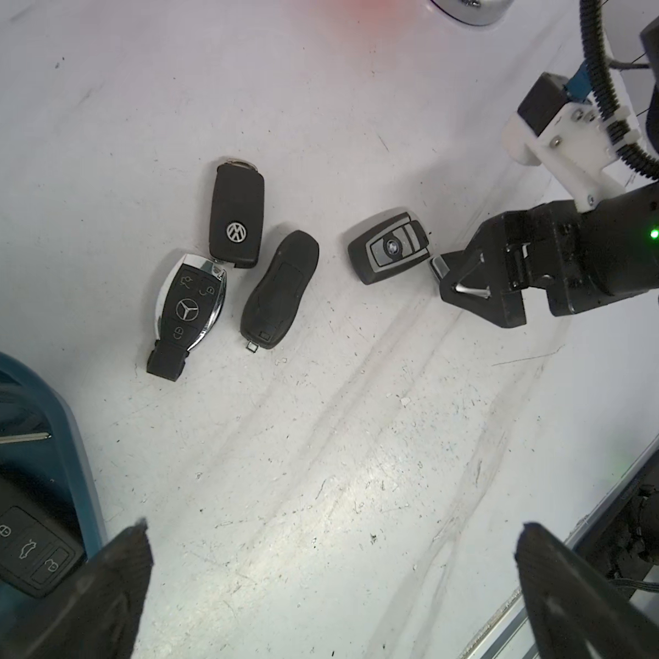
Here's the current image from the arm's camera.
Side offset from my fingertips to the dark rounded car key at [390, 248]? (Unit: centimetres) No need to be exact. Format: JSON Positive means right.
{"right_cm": 5}
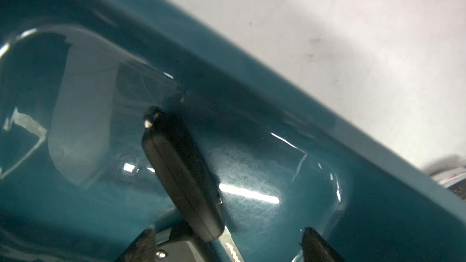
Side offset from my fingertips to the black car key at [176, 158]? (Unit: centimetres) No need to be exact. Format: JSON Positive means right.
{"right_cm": -2}
